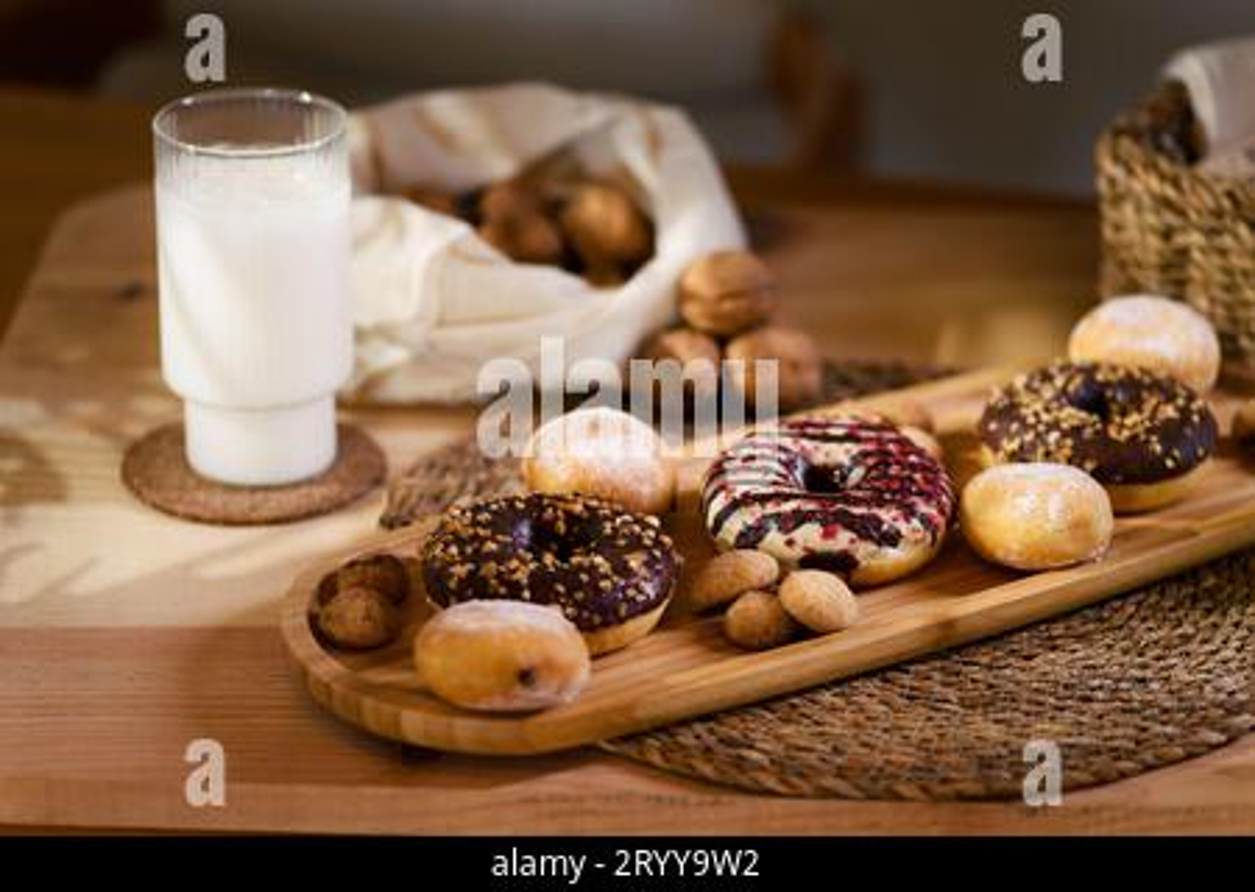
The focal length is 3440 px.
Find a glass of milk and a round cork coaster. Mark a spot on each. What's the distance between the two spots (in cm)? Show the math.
Glass of milk: pixel (255, 277), depth: about 128.0 cm
Round cork coaster: pixel (246, 503), depth: about 131.0 cm
Difference in the image plane: about 8.5 cm
Depth difference = 131.0 - 128.0 = 3.0 cm
Distance = sqrt(difference in the image plane^2 + depth difference^2) = sqrt(8.5^2 + 3.0^2) = 9.0 cm
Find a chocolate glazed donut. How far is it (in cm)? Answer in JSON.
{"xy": [556, 561], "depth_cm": 118.7}
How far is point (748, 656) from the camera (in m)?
1.180
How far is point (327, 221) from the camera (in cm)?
128.8
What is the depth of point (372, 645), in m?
1.182
